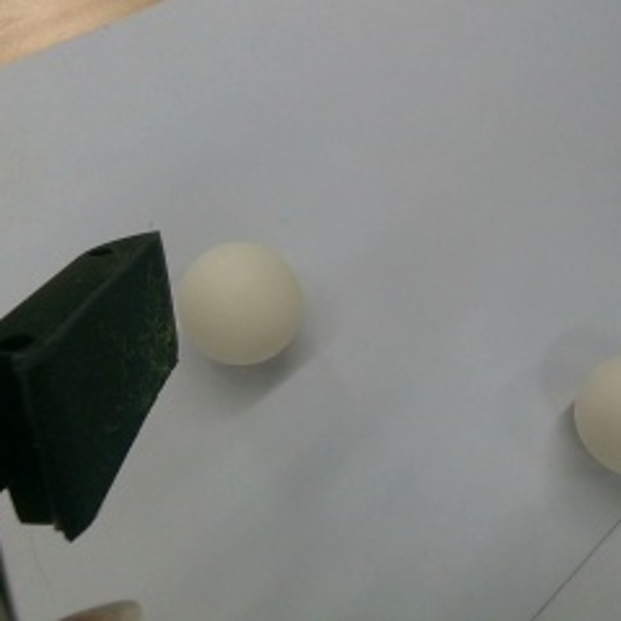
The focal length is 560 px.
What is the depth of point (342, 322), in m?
0.207
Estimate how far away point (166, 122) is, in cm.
24.0
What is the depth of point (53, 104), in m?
0.239
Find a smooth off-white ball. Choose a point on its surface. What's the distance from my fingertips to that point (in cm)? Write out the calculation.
Where the fingertips would meet: pixel (397, 286), depth ≈ 10.8 cm
Smooth off-white ball: pixel (241, 301), depth ≈ 17.1 cm
Forward = object depth − fingertip depth = 17.1 − 10.8 = 6.3 cm
Right of the fingertips ≈ -4.4 cm
Down from the fingertips ≈ 0.2 cm
Straight-line distance = √(forward² + right² + down²) = √(6.3² + (-4.4)² + 0.2²) = 7.7 cm
